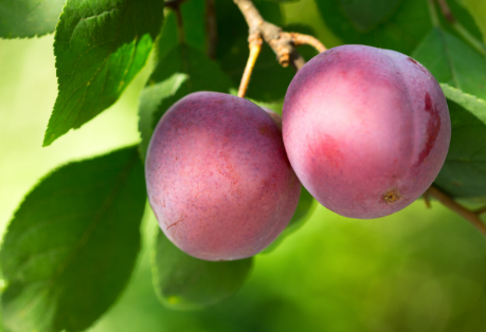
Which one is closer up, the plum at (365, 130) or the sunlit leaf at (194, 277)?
The plum is the nearer one.
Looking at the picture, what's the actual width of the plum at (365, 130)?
Around 3.8 cm across.
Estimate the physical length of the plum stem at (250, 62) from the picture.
close to 1.8 cm
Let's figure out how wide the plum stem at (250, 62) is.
Close to 0.2 cm.
